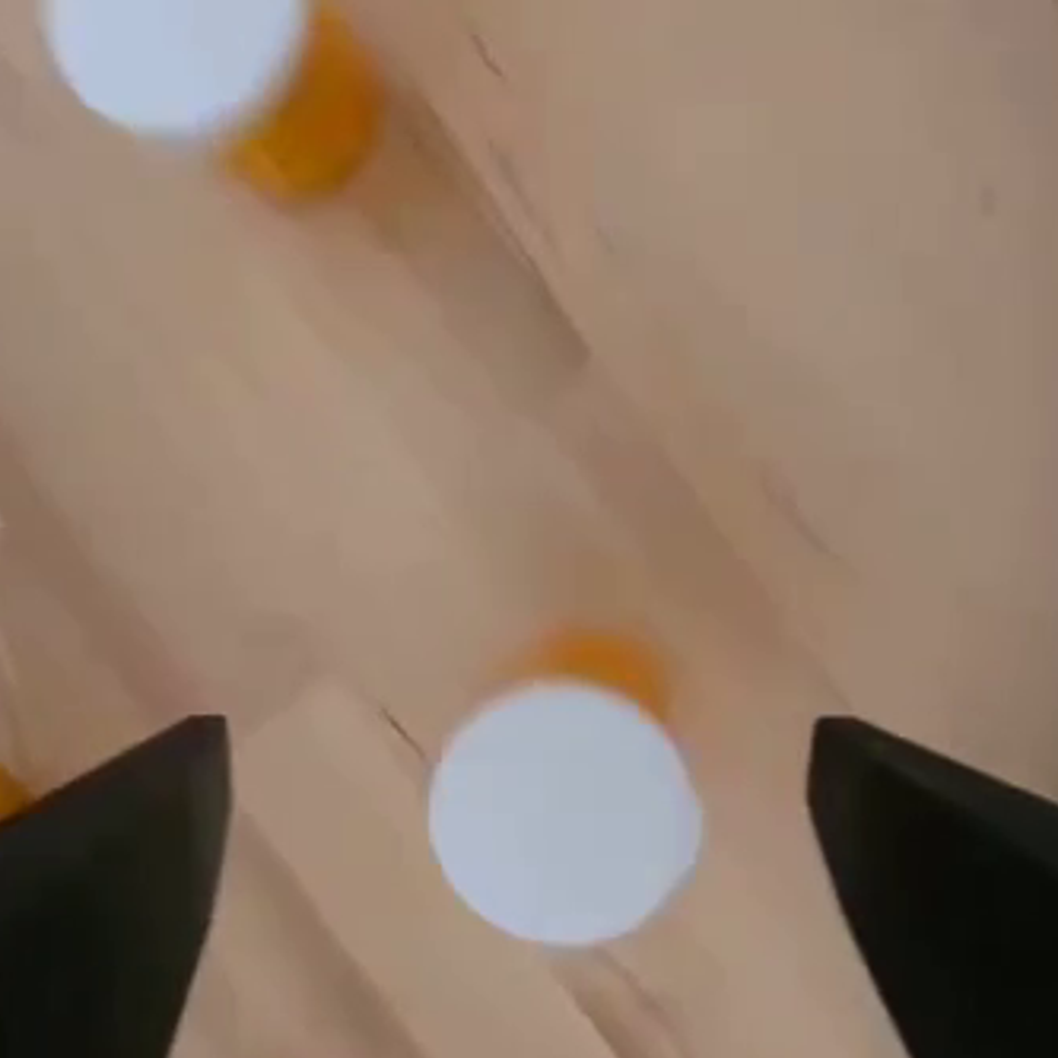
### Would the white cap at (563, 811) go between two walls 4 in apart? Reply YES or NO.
YES

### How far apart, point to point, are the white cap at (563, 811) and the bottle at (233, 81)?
I'd say 13.1 cm.

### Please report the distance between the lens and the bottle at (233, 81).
16.6 cm.

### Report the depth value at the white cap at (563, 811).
17.0 cm or so.

